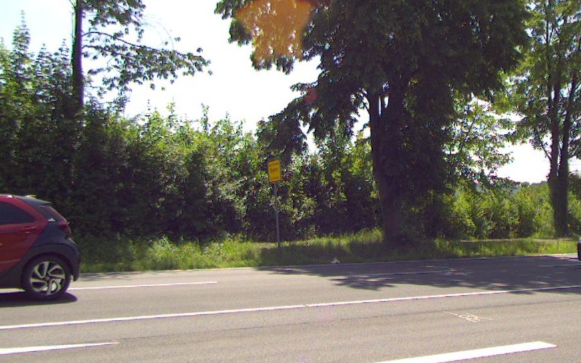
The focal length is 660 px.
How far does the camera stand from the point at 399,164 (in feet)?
74.8

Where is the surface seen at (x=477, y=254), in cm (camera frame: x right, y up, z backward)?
(578, -218, -2012)

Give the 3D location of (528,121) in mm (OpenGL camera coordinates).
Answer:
(12902, 3095, -35206)

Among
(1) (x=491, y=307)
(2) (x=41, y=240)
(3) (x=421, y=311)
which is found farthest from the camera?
(2) (x=41, y=240)

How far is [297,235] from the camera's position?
25123 mm

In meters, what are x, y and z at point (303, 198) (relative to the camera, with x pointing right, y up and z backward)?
(0.53, -0.65, -26.19)

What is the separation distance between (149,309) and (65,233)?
2095 millimetres

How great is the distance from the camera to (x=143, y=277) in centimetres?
1254

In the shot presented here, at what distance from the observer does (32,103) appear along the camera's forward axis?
22.2 meters

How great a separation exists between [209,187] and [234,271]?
8302mm

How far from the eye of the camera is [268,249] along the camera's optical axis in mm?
20594

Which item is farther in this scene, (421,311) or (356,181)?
(356,181)

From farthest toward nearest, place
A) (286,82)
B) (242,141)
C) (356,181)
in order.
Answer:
1. (356,181)
2. (242,141)
3. (286,82)

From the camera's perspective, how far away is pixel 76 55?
74.7 ft

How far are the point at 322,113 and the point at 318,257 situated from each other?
16.9 feet

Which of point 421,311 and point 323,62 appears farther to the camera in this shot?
point 323,62

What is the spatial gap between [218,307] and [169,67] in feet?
38.8

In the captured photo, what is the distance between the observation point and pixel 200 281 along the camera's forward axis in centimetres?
1185

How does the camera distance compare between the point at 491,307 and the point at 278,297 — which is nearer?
the point at 491,307

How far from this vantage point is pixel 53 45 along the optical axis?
853 inches

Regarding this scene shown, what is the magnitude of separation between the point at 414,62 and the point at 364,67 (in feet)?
7.87

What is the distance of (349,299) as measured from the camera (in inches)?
375

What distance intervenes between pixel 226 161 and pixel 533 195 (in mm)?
27336
